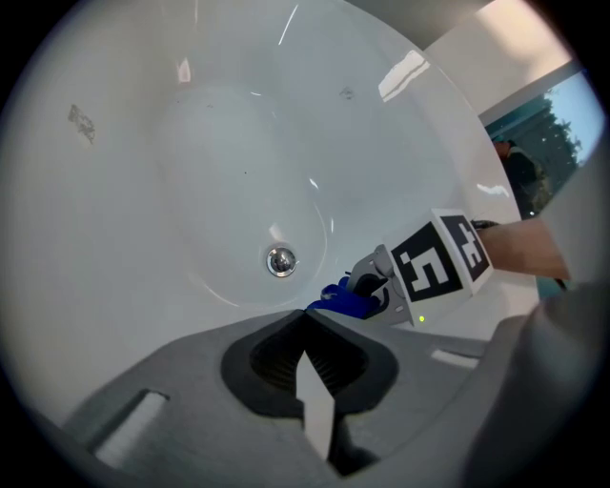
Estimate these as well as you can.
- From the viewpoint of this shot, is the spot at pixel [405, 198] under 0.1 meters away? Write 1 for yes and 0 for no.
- 0
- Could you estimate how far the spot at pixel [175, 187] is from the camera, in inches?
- 11 inches
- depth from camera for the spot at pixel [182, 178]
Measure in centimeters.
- 28 centimeters
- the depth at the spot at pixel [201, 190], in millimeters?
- 296 millimeters
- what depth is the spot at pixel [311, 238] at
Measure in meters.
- 0.35 meters
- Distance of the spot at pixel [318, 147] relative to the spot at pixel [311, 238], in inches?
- 9 inches
